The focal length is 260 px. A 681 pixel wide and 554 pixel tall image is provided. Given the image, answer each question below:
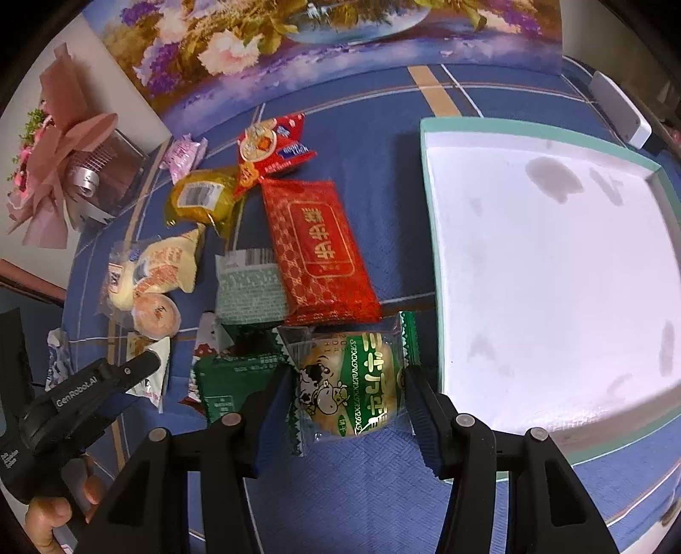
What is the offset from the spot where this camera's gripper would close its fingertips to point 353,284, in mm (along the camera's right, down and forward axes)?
(4, -45, 25)

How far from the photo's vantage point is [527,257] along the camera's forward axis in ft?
0.459

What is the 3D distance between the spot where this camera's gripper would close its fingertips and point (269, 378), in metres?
0.044

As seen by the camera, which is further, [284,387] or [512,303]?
[512,303]

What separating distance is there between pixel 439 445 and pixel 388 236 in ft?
0.448

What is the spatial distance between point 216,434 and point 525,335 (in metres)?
0.164

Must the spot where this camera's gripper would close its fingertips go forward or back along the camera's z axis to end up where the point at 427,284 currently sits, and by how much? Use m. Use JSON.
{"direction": "forward", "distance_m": 0.028}

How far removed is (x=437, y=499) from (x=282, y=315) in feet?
0.495

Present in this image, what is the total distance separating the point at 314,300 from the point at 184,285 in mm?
122

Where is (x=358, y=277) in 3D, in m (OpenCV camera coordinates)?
(0.008, -0.014, 0.159)

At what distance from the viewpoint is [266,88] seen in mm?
249

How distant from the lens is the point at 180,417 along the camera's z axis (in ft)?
0.610

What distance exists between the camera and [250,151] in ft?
0.566

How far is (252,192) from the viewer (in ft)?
0.722

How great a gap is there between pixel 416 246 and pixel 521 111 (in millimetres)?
206

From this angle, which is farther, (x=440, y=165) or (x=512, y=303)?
(x=440, y=165)

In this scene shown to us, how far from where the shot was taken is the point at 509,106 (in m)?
0.171

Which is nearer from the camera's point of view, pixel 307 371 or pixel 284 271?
pixel 307 371

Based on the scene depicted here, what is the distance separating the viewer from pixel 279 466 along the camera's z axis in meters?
0.153

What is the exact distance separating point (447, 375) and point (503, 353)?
37 mm

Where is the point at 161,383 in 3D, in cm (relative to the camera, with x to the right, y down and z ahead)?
(-16.6, 7.6, 18.6)

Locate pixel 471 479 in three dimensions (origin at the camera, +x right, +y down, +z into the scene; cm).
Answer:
(3.2, 4.5, 4.9)

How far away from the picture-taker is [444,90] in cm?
19.6

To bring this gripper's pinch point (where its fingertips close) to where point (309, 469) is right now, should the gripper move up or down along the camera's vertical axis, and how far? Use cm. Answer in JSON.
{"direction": "down", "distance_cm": 7.7}

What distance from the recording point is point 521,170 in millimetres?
153

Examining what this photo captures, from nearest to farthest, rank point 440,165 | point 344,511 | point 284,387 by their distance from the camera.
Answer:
1. point 284,387
2. point 344,511
3. point 440,165

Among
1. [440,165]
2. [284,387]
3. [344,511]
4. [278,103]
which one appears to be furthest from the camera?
[278,103]
